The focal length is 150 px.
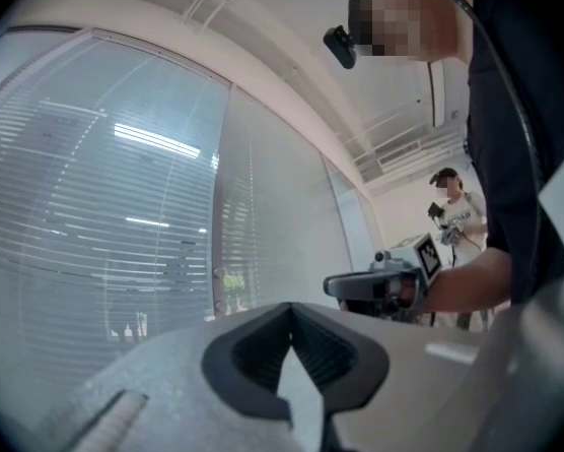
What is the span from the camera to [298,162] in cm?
108.3

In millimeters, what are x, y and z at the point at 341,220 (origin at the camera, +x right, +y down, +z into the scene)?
(516, -45, 1284)

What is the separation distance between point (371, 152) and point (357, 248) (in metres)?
2.574

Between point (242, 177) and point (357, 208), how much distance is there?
1693 millimetres

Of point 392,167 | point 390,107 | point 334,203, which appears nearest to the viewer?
point 334,203

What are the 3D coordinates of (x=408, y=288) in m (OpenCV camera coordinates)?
(0.167, 0.082, 0.160)

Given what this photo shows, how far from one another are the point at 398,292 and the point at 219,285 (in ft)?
1.402

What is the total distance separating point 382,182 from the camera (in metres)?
2.841

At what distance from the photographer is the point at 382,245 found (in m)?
2.601

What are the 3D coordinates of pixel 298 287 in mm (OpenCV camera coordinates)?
(77, 283, 667)

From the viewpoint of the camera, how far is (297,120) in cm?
136.6

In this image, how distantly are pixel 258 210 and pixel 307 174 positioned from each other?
25.40 inches

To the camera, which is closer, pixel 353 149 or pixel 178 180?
pixel 178 180

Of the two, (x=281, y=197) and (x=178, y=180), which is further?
(x=281, y=197)

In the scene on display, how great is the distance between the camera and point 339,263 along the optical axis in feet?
3.367

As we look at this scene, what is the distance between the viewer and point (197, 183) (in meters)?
0.481

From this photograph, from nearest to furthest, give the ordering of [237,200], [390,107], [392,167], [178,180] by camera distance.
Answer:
[178,180], [237,200], [390,107], [392,167]

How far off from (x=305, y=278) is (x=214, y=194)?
0.555 meters

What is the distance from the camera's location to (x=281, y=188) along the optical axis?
32.40 inches

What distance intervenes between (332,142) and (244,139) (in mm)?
1869

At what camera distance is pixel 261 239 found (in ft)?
1.995

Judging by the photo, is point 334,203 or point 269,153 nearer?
point 269,153

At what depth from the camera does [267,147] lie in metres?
0.849
